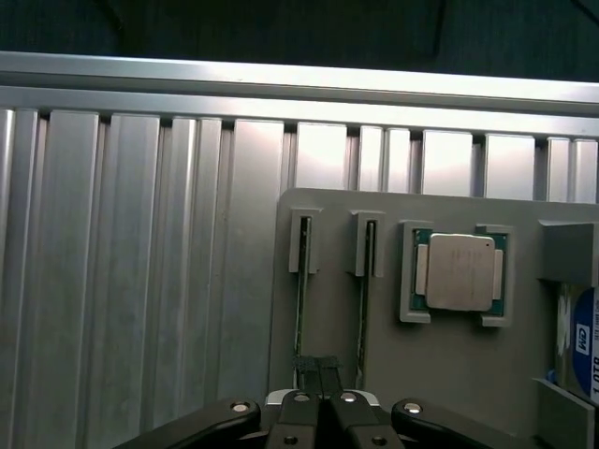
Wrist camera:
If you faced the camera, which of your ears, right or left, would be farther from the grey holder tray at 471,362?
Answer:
right
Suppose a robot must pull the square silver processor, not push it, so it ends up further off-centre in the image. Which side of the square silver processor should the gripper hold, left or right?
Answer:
right
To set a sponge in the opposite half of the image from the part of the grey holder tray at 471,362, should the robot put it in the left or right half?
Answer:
left
